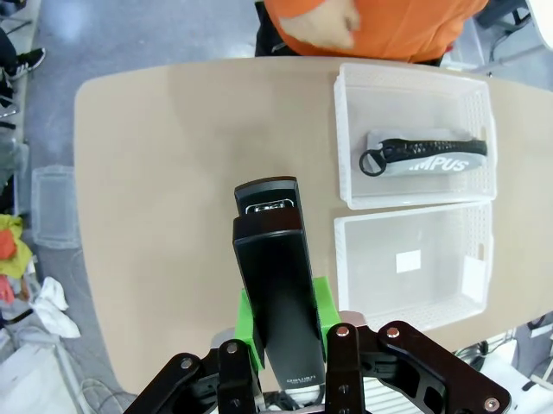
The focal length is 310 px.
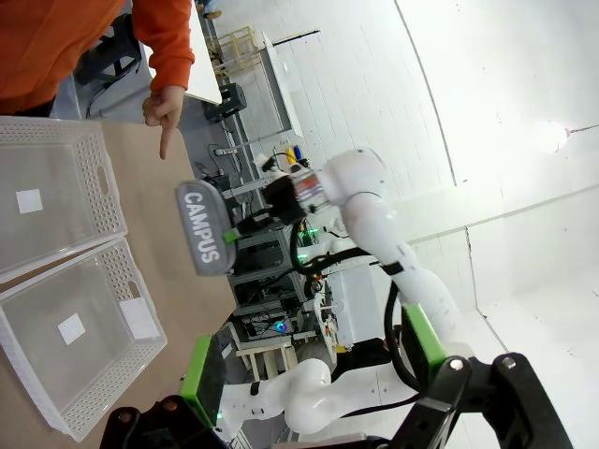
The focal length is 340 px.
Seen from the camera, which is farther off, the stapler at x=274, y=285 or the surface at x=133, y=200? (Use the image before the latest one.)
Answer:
the surface at x=133, y=200
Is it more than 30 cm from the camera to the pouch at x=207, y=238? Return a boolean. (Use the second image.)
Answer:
true
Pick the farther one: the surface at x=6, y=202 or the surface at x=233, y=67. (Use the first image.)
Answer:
the surface at x=6, y=202
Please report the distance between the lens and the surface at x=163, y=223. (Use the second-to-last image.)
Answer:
around 48.3 cm
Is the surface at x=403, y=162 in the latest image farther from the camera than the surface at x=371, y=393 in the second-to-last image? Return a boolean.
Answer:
true
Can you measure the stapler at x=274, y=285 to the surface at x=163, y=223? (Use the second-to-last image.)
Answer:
around 40.6 cm
